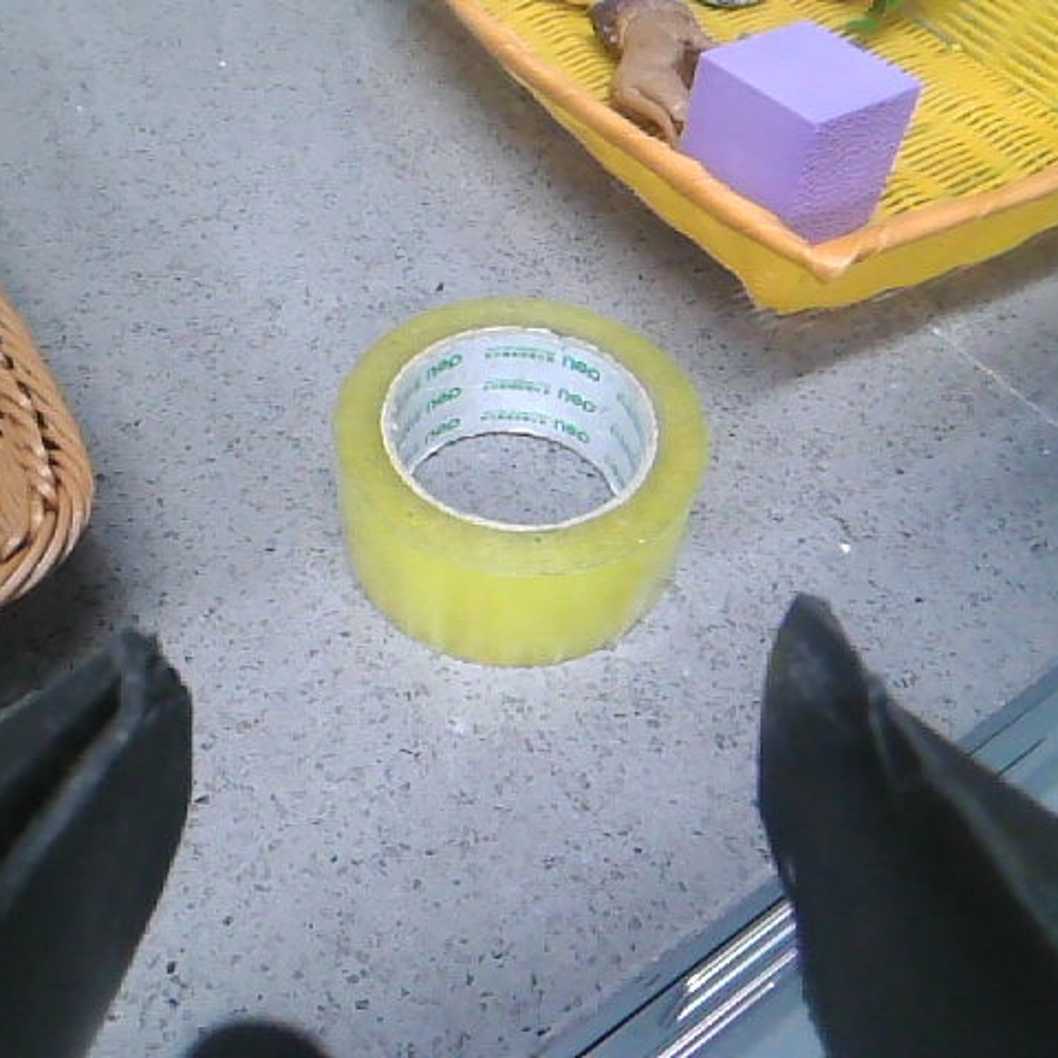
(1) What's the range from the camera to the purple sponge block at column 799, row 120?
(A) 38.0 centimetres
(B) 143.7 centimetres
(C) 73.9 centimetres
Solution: (A)
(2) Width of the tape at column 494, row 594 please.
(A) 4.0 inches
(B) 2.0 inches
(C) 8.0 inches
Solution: (A)
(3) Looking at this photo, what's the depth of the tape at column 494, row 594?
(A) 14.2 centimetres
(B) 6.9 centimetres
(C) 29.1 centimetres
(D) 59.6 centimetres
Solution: (C)
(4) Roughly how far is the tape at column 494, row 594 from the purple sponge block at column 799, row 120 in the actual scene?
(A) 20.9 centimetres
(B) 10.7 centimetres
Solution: (A)
